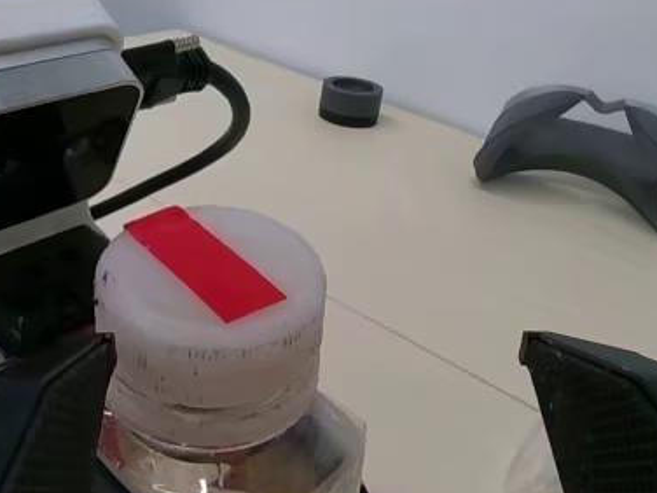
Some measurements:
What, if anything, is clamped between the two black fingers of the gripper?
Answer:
Nothing is clamped between the two fingers.
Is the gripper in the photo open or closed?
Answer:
The gripper is open.
Say how far the cap at pixel (208, 312) is from the spot at pixel (636, 361). (Unit: m)
Answer:
0.065 meters
Which is nearer to the camera, would you say: the cap at pixel (208, 312) or the spot at pixel (413, 320)?
Answer:
The cap at pixel (208, 312)
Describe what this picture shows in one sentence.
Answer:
A clear container with a white top and a red strip on it stands near black gripper fingers, with a black cable, a small dark cylinder and a dark arched object on a pale surface.
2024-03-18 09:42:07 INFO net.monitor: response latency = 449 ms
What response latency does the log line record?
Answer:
The log line records a response latency of 449 ms.
